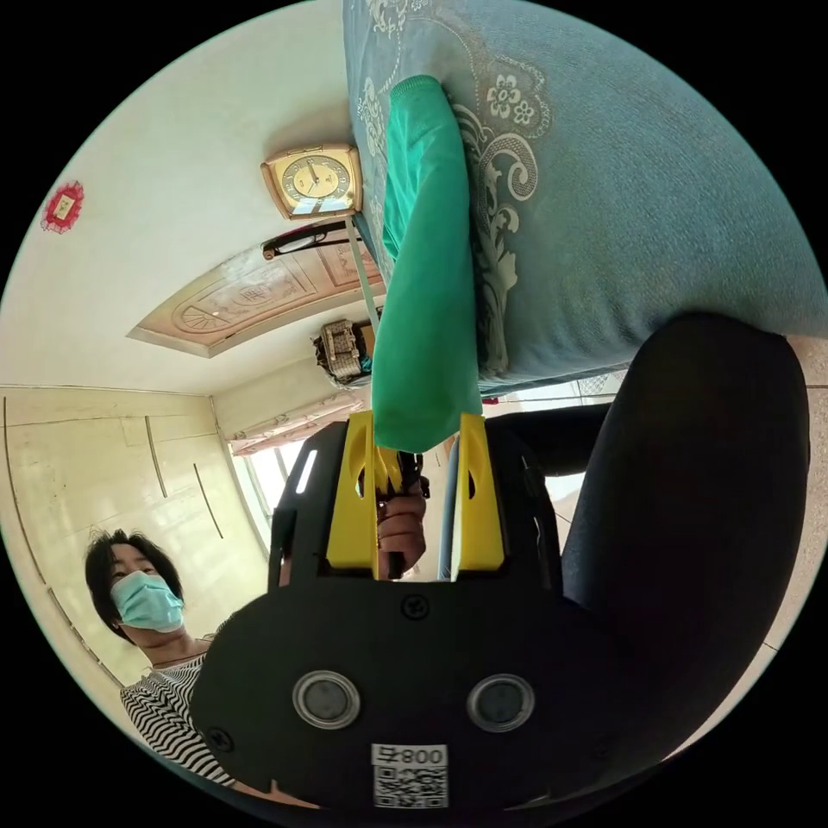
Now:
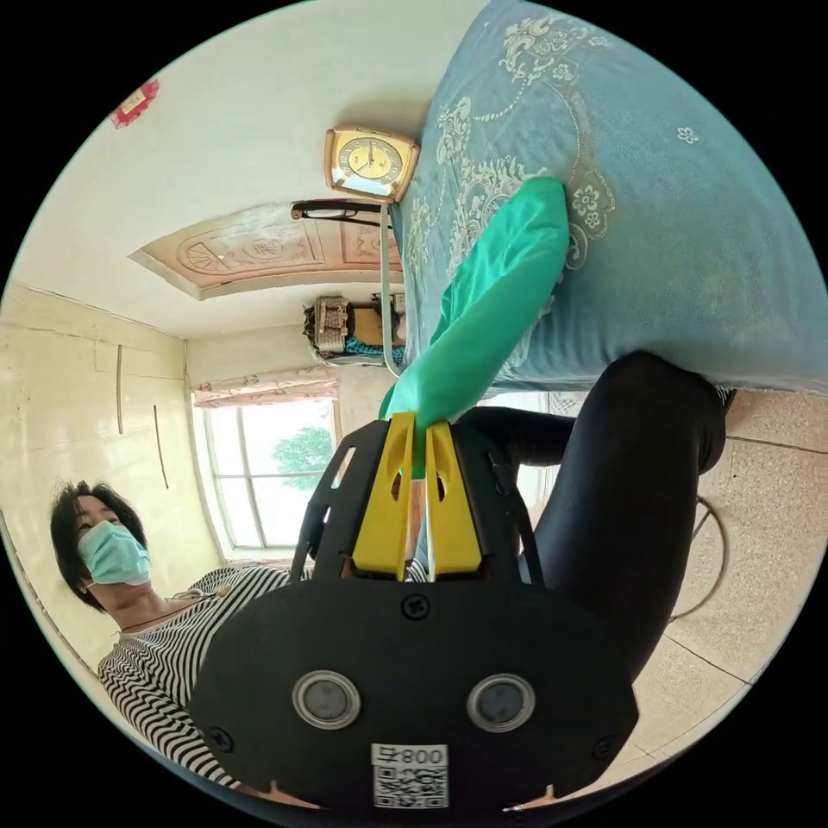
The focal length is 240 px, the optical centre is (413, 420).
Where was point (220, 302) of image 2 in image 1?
[230, 355]
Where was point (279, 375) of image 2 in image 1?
[306, 409]
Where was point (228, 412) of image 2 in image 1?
[266, 455]
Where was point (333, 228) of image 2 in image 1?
[312, 256]
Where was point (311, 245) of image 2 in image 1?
[297, 279]
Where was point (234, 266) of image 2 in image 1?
[231, 318]
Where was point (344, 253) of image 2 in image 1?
[332, 277]
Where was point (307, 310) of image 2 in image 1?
[315, 341]
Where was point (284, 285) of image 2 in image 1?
[285, 324]
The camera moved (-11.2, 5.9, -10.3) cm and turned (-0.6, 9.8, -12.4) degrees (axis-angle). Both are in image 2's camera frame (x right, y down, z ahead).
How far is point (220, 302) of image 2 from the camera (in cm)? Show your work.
Match in image 1: (230, 355)
Lens distortion: too large to triangulate
Estimated depth ≈ 204.7 cm
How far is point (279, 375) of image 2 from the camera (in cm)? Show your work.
Match in image 1: (306, 409)
Lens distortion: too large to triangulate
Estimated depth ≈ 320.6 cm
